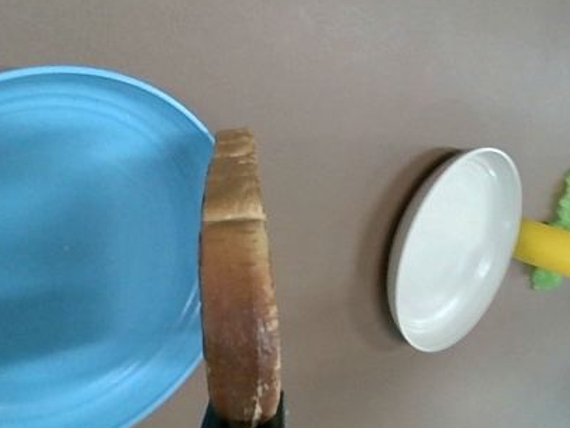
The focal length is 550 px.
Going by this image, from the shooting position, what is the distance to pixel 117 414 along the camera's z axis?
30.9 cm

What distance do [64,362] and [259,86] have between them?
0.194m

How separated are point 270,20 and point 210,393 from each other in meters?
0.255

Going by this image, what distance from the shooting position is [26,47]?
0.242 m

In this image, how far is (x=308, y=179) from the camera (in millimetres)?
385

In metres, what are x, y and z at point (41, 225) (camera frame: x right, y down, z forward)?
(-0.118, 0.006, 0.262)

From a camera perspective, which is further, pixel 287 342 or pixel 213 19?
pixel 287 342

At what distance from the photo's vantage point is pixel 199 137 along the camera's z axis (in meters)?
0.296

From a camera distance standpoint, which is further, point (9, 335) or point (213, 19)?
point (213, 19)

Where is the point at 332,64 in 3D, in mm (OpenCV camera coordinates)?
(32, -102, 370)

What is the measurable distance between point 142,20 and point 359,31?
16.4 cm

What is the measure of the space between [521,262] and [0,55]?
0.623 metres

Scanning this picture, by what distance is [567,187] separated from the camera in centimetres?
70.9

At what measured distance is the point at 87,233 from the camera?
27.9cm

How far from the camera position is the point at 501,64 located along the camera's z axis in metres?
0.515

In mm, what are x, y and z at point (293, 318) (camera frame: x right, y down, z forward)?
(6, 80, 416)

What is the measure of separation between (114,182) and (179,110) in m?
0.050

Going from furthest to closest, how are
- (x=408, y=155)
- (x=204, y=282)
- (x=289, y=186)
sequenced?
1. (x=408, y=155)
2. (x=289, y=186)
3. (x=204, y=282)

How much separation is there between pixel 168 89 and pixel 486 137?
355 millimetres

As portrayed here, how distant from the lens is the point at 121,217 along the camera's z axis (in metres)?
0.289

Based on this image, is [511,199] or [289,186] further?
[511,199]

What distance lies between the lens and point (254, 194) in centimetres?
13.2

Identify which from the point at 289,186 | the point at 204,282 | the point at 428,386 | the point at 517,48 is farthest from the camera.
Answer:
the point at 428,386
